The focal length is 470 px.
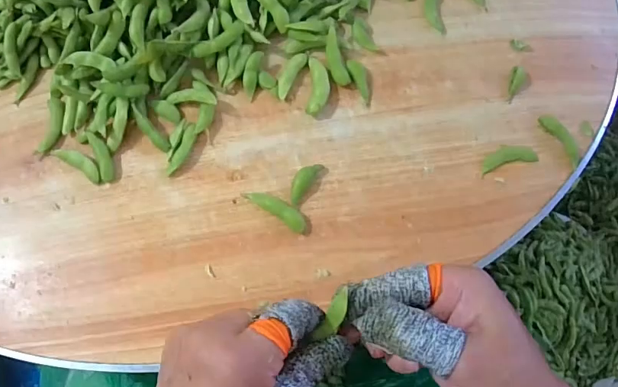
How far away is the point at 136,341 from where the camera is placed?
303 millimetres

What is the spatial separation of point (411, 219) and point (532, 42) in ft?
0.748

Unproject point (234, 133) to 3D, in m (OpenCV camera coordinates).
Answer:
(-0.057, -0.047, 0.363)

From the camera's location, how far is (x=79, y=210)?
340mm

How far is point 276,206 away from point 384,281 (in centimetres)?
12.5

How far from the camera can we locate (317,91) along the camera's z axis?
0.366m

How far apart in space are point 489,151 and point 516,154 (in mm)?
23

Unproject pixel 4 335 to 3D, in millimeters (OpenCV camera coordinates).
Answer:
(-237, 109, 301)

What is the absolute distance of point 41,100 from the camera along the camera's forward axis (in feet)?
1.260

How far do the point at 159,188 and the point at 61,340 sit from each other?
0.139 meters

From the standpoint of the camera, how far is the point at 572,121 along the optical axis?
367 millimetres

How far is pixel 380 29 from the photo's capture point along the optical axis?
1.320ft

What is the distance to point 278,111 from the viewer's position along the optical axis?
1.209ft

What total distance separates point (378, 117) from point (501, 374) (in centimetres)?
22.4

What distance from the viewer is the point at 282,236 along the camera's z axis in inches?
13.01

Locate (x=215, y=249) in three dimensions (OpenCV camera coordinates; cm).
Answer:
(-6.6, 4.0, 32.7)

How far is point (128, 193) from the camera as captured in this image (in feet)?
1.132
